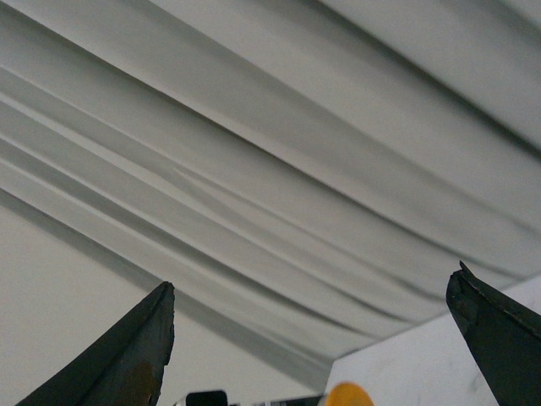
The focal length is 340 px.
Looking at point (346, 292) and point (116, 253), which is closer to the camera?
point (346, 292)

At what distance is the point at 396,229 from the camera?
0.446 m

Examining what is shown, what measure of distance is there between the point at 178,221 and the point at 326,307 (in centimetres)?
33.7

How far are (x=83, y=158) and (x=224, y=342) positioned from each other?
563mm

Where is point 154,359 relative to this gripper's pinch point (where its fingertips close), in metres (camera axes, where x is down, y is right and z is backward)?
(0.016, -0.037, 0.016)

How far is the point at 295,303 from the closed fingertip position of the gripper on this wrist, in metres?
0.630

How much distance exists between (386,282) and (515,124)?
320 millimetres

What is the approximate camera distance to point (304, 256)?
56.8cm

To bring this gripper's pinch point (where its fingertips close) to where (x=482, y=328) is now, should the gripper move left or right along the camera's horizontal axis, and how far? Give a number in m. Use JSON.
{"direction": "right", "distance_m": 0.046}

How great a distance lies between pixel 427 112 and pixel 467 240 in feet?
0.635

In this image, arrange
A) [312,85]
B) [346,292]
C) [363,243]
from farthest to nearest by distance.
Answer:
[346,292] → [363,243] → [312,85]

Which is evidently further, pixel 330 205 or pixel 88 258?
pixel 88 258

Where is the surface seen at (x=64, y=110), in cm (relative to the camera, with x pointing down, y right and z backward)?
(-14.8, -31.7, -51.2)

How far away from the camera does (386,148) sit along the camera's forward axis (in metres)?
0.369

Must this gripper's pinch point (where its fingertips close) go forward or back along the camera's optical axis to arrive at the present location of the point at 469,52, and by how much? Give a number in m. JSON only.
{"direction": "forward", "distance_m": 0.167}

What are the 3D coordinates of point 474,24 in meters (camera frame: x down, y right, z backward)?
(-0.140, 0.156, -0.256)

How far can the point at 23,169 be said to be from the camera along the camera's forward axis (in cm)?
71.3

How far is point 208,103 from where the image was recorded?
38.8 cm

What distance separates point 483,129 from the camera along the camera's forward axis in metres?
0.308

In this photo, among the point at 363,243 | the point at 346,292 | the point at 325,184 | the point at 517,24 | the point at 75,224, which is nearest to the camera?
the point at 517,24

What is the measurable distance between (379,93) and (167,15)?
0.744 feet

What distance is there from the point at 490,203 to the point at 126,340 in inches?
15.20

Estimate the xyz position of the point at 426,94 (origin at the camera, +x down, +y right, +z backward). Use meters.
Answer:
(-0.103, 0.142, -0.305)

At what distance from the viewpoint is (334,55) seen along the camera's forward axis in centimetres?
30.2

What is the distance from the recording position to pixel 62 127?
1.804 ft

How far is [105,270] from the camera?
2.811ft
